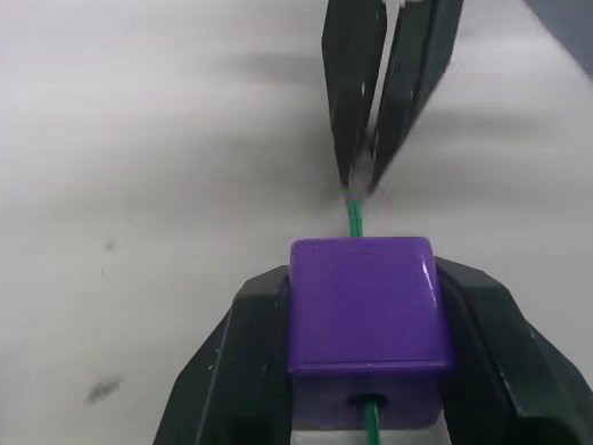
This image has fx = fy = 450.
**Question:** is the camera less than 200 mm away from the point at (117, 272)
**Answer:** Yes.

**Question:** how far apart the point at (246, 183) and the purple block at (370, 311)
**Answer:** It's about 73 mm.

**Question:** The point at (345, 118) or the purple block at (370, 311), which one's closer?
**Answer:** The closer one is the purple block at (370, 311).

**Question:** Along the viewing direction, how far away is the point at (246, 183)?
**Answer:** That's 140 mm.

**Question:** Which of the two, the point at (454, 205) or the point at (418, 423), is further from the camera?
**Answer:** My answer is the point at (454, 205).

**Question:** Length of the straight line joining the point at (418, 423) and the point at (357, 16)?
**Answer:** Around 98 mm, point to point.

**Question:** How far is the point at (335, 385) from where the picture was taken?
**Answer:** It's about 75 mm away.

**Question:** How far away does the point at (357, 16) sit from the point where this was shot?
**Answer:** I'd estimate 117 mm.

